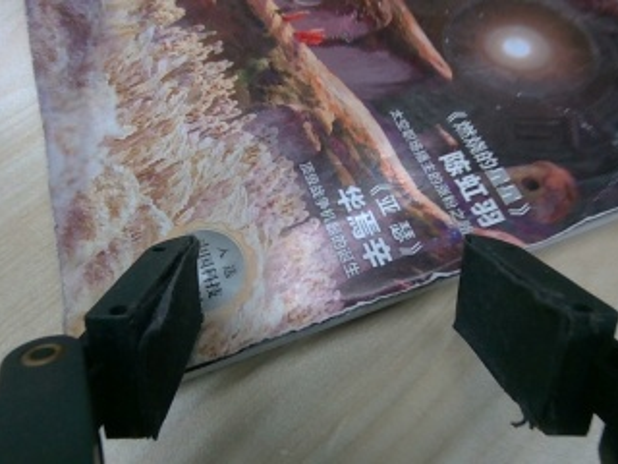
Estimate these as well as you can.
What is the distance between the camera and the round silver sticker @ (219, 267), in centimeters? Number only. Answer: 10
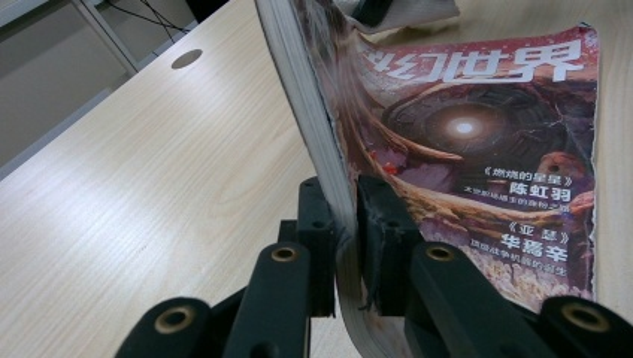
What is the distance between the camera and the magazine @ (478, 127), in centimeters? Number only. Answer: 20
